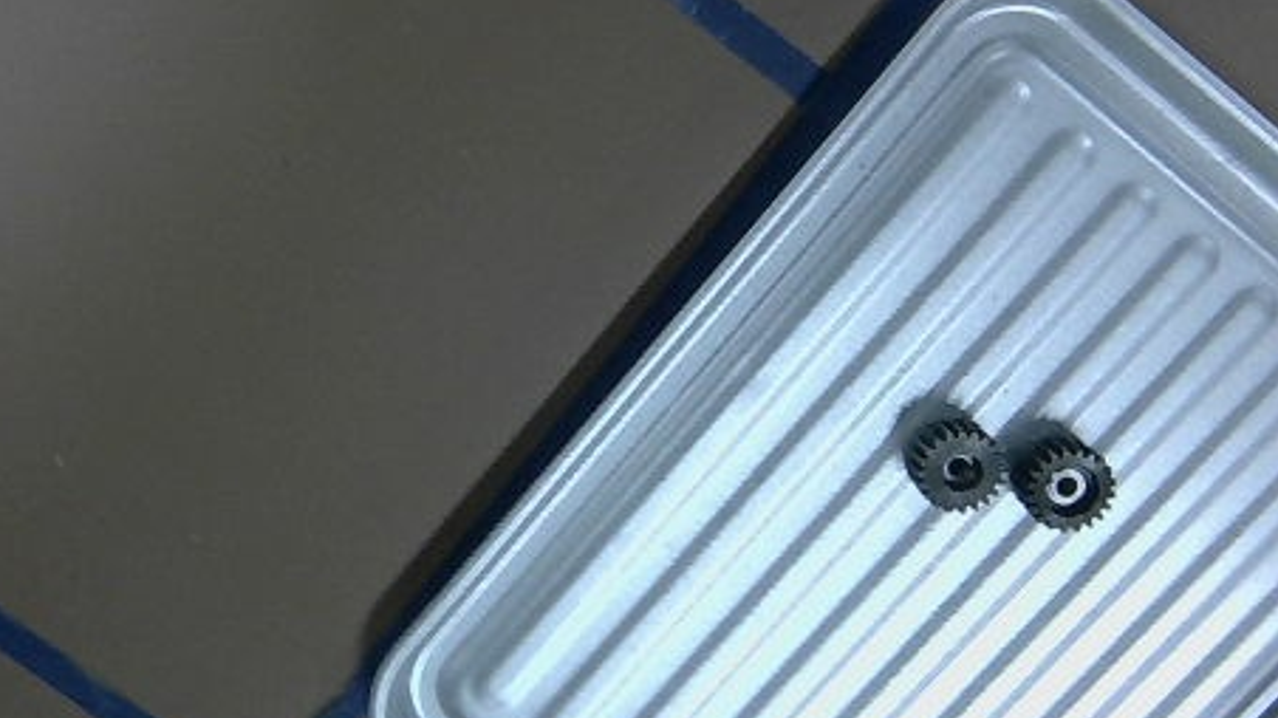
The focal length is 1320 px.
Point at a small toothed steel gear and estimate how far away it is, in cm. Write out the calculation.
Position in the image: (954, 462)
Opposite edges: (920, 428), (988, 496)
Span in pixels = sqrt((988 - 920)**2 + (496 - 428)**2) = 96 px
Physical span ~ 2.2 cm
Depth = focal length * physical span / span in pixels = 1320 * 2.2 / 96 = 30.3 cm
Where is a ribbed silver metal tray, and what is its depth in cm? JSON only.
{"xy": [733, 691], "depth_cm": 33.9}
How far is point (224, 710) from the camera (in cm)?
34.8
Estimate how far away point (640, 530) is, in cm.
33.2
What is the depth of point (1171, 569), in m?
0.33
